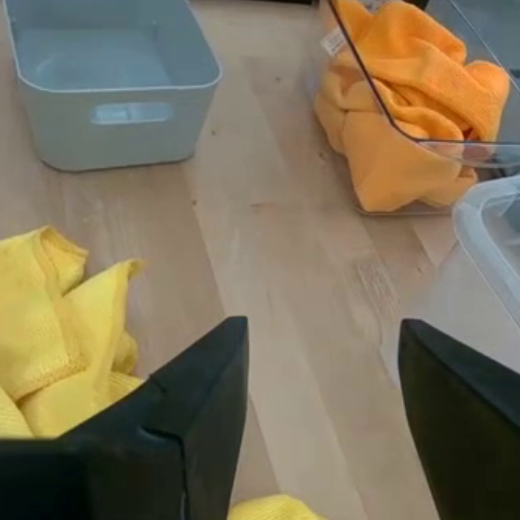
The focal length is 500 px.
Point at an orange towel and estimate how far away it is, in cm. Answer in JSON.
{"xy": [444, 95], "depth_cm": 41.0}
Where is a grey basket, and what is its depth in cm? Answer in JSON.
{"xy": [119, 72], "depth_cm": 45.5}
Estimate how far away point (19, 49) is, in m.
0.436
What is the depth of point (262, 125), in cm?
46.6
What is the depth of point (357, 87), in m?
0.427
